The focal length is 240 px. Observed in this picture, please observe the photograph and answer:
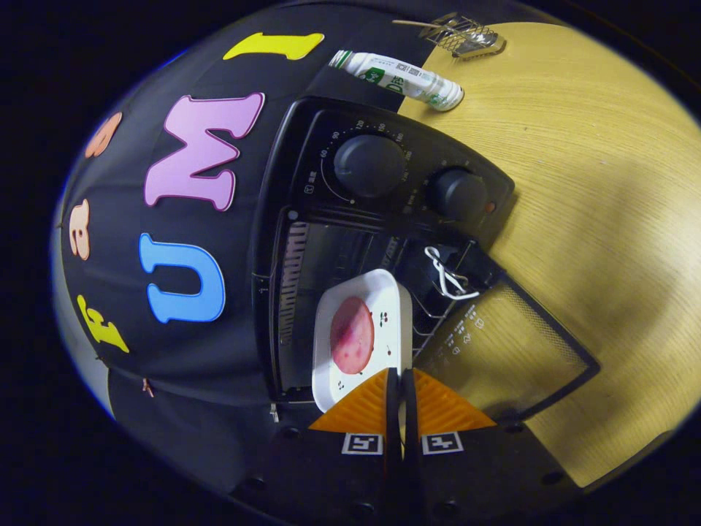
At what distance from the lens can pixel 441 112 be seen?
283 mm

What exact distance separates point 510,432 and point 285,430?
83 millimetres

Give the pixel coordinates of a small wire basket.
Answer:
[463,35]

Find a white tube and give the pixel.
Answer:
[397, 77]

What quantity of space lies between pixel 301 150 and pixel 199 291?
731mm

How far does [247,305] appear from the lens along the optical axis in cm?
70.5

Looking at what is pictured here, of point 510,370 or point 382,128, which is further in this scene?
point 510,370

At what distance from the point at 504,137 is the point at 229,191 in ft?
1.980

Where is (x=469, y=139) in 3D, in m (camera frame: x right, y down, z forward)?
(0.134, -0.179, 0.230)

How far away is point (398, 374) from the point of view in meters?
0.126

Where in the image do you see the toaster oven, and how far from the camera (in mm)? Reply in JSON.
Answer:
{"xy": [368, 219], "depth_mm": 130}

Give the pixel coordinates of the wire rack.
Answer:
(434, 307)

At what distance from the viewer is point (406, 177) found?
0.120m

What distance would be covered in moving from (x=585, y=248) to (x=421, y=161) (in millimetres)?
136

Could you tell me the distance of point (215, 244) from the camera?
23.60 inches

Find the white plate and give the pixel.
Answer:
(390, 299)

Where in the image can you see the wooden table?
(623, 219)

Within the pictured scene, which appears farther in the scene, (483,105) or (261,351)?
(483,105)

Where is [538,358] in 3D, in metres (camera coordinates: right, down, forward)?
(0.142, 0.086, 0.129)

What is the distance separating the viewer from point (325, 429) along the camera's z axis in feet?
0.245

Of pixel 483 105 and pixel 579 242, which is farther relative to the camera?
pixel 483 105

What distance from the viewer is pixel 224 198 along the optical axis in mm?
551

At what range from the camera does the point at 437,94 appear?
235mm
